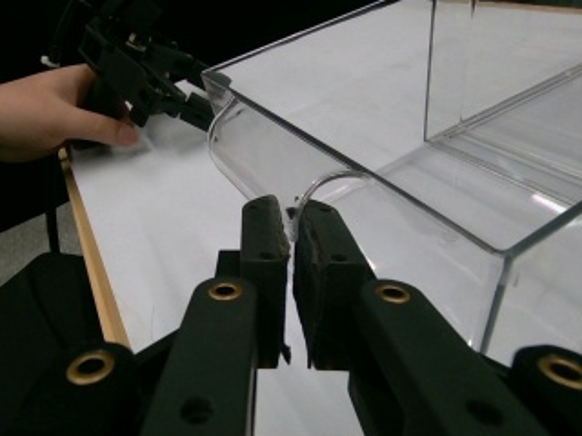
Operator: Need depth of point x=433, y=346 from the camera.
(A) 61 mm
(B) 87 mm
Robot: A
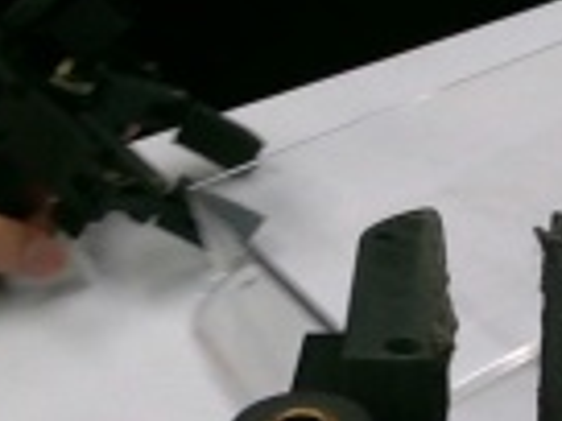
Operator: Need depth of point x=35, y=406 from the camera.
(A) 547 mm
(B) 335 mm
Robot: B
